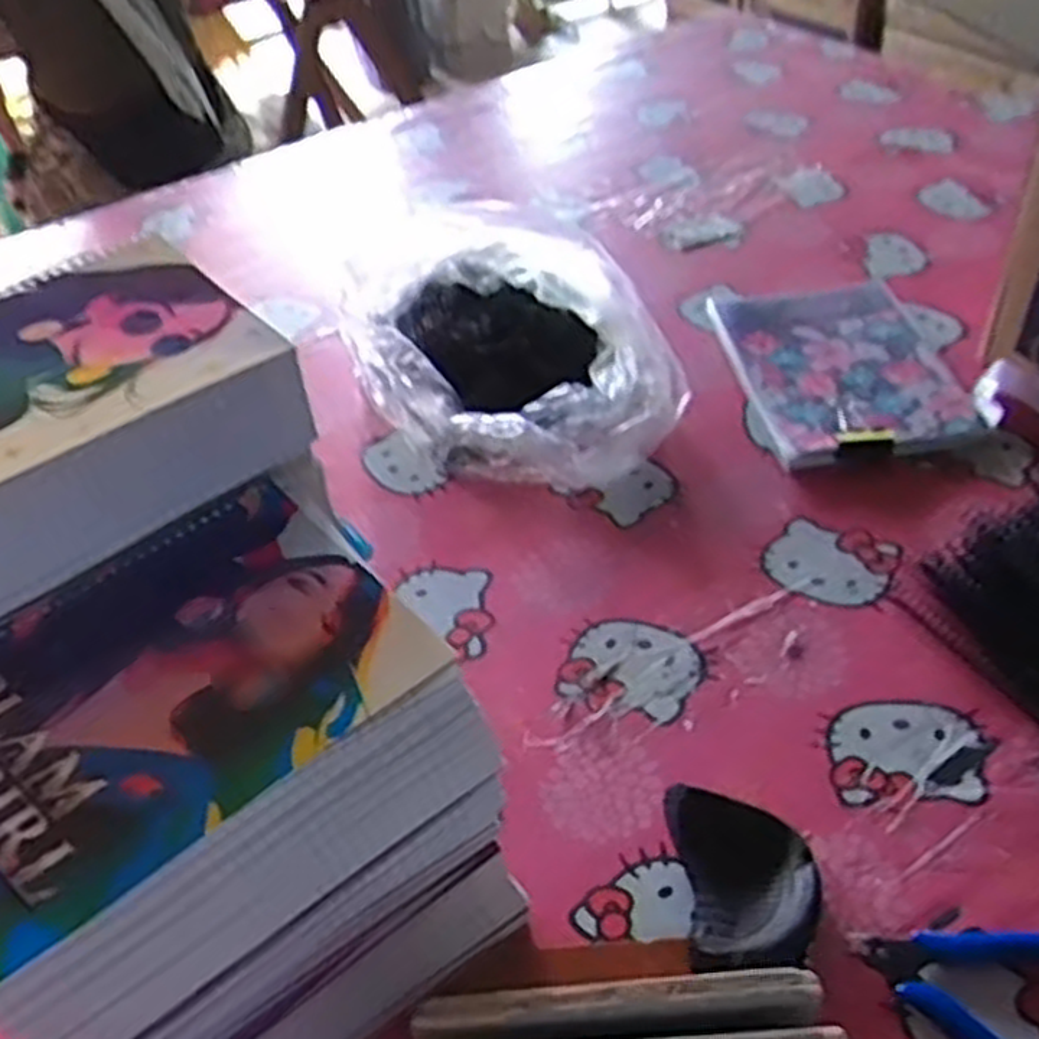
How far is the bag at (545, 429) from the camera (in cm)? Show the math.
Edge pixels: (347, 348), (671, 348)
Physical size ≈ 26.4 cm
Size in the image = 671 - 347 = 324 px
Focal length ≈ 1020 px
Distance from the camera = focal length * physical size / size in the image = 1020 * 26.4 / 324 = 83.1 cm
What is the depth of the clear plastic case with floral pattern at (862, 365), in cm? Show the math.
Edge pixels: (706, 301), (986, 431)
Physical size ≈ 24.6 cm
Size in the image = sqrt((986 - 706)^2 + (431 - 301)^2) = 309 px
Distance from the camera = focal length * physical size / size in the image = 1020 * 24.6 / 309 = 81.2 cm
